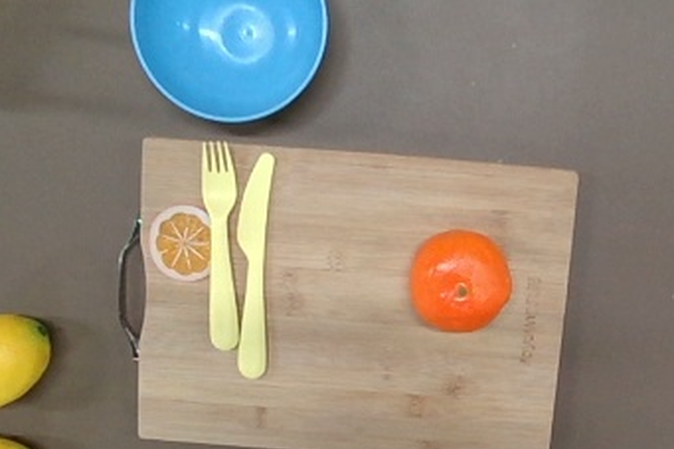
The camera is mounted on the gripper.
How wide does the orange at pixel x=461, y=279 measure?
Looks like 2.8in.

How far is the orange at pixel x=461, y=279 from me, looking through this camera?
It's roughly 21.1in from the lens.

